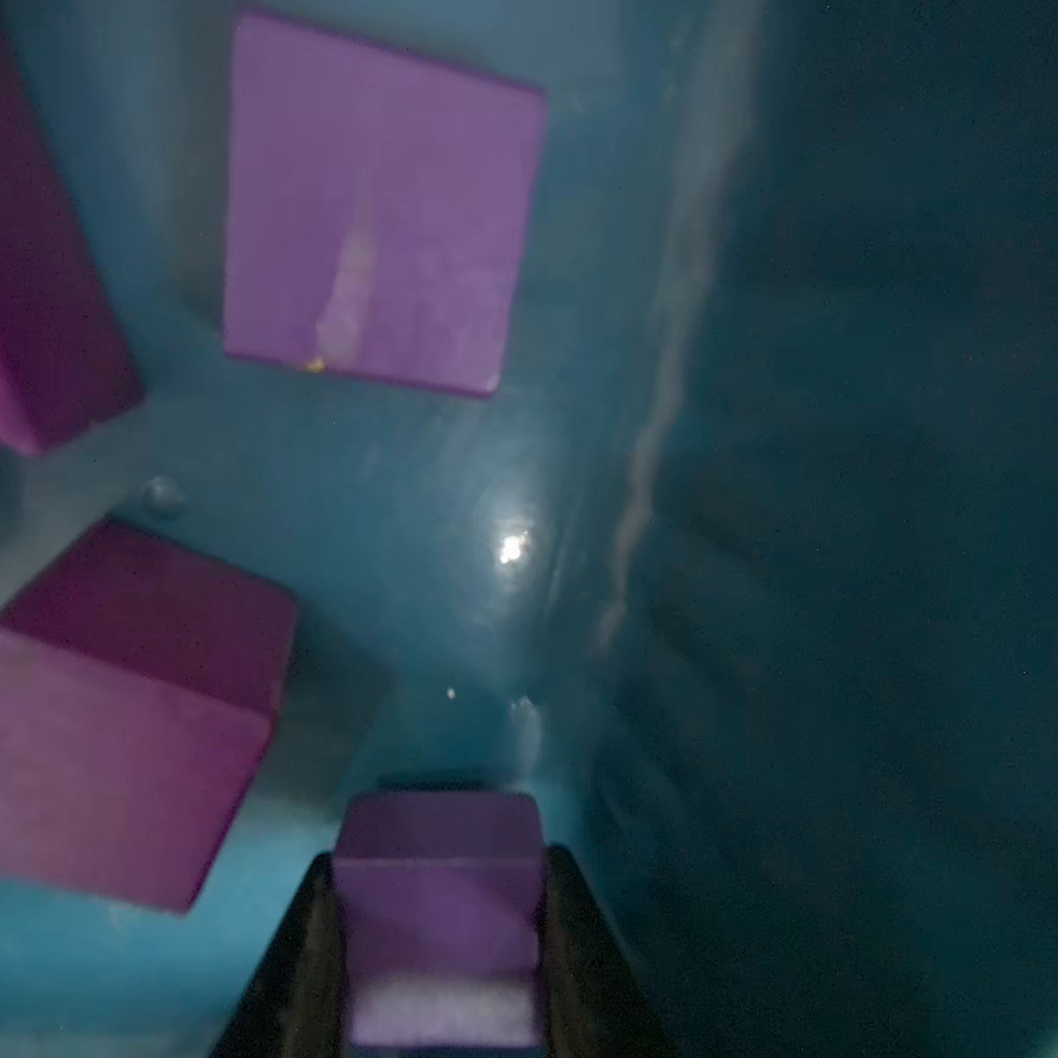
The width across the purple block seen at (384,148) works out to 0.029 m.
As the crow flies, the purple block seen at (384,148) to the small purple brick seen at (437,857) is 0.078 m.
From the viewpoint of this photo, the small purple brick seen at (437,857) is 0.079 m away.
